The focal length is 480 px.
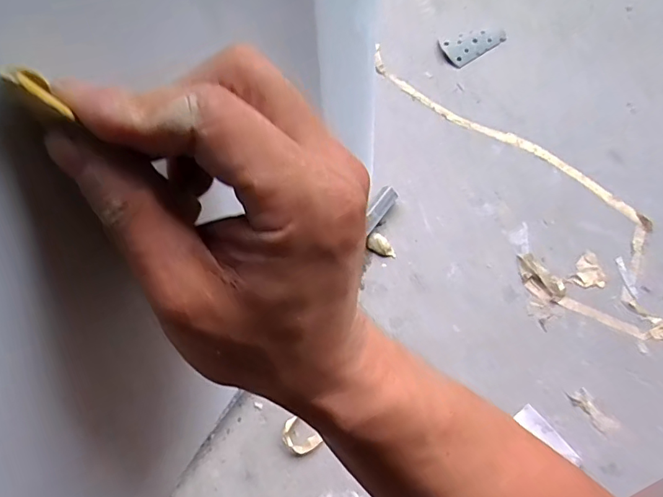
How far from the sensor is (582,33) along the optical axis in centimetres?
101.1

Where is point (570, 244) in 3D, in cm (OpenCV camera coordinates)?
(41.5, -0.7, 83.9)

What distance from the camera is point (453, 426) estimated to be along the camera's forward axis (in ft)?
0.796

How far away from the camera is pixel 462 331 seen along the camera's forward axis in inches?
30.23

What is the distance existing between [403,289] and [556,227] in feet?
0.983

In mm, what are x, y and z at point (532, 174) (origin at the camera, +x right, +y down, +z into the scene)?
(365, -134, 877)

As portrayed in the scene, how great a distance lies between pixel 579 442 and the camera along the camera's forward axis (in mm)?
702

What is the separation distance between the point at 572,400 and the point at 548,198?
0.344 metres

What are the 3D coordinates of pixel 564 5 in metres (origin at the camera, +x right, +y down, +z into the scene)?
(0.521, -0.543, 1.078)

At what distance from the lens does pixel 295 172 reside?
141 mm

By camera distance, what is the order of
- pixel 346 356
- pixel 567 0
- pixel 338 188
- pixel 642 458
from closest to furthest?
pixel 338 188
pixel 346 356
pixel 642 458
pixel 567 0

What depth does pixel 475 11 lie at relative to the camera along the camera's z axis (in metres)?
1.048

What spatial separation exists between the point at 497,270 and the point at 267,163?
741mm

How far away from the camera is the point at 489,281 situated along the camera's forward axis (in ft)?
2.645

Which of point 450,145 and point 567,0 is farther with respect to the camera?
point 567,0

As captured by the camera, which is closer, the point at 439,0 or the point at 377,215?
the point at 377,215

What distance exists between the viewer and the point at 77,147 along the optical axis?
141mm

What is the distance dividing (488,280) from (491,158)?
0.781ft

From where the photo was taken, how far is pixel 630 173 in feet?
3.081

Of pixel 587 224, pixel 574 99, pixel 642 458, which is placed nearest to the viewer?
pixel 642 458

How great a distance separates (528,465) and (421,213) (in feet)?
2.026

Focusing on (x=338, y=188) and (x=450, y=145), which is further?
(x=450, y=145)

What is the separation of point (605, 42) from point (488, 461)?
105.2 centimetres
